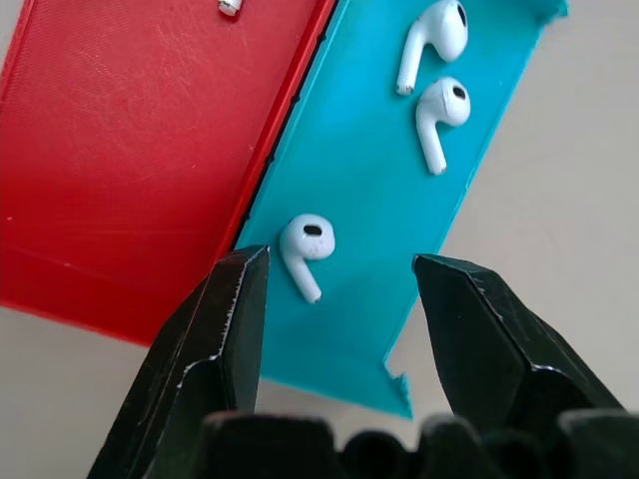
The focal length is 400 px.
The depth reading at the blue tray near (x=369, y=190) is 0.137 metres.
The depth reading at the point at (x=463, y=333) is 0.077 metres.
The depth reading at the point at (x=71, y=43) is 0.112 metres.
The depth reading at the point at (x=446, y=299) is 0.085 metres.
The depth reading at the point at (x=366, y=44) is 0.128 metres.
